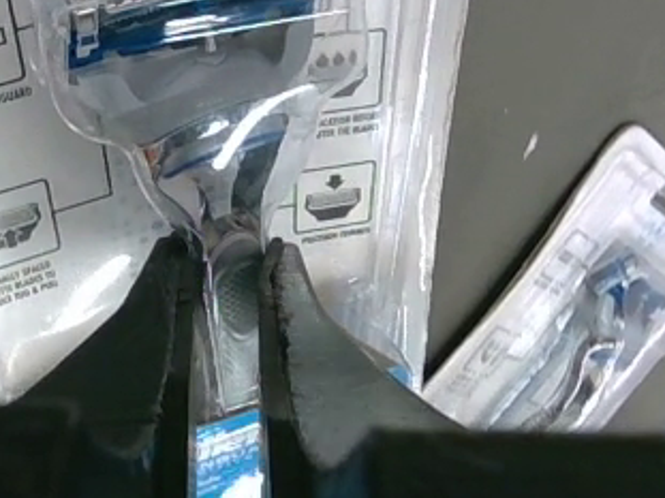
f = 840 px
Range to point (99, 396)?
About 3.1 inches
Range to point (261, 118)?
About 5.4 inches
Range to point (227, 332)?
About 5.5 inches
Range to point (475, 360)?
About 9.8 inches
Range to point (178, 50)?
About 4.9 inches
Range to point (648, 263)?
About 10.7 inches
I need the actual distance from point (475, 360) to point (54, 92), not the on-screen one.
About 6.4 inches
Guess how far point (54, 92) is from the lens.
About 4.7 inches
